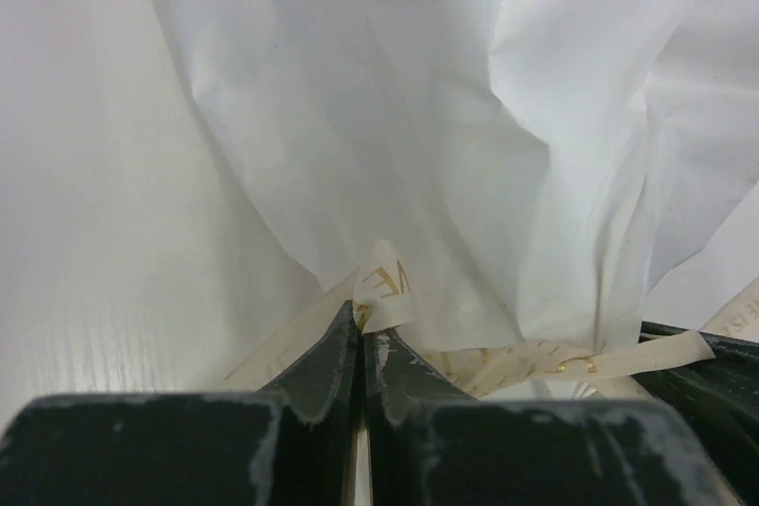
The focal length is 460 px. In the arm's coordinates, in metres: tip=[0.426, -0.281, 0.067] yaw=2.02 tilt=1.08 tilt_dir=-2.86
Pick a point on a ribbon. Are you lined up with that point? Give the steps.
Ribbon: at (388, 284)
Where the gripper would land if it went straight down: (325, 316)
Error right in the image: about 0.000 m
Error up in the image: about 0.007 m
Image right, in the arm's axes = (cos(yaw), sin(yaw)) = (cos(2.02), sin(2.02)) = (-0.434, 0.901)
Image up, in the arm's axes = (-sin(yaw), cos(yaw)) = (-0.901, -0.434)
Move = error right * image right + error up * image up = 0.000 * (-0.434, 0.901) + 0.007 * (-0.901, -0.434) = (-0.006, -0.003) m
New position = tip + move = (0.426, -0.281) + (-0.006, -0.003) = (0.420, -0.284) m
Length of the move = sqrt((-0.006)^2 + (-0.003)^2) = 0.007 m
Lined up (within 0.02 m)? 0.007 < 0.02, so yes
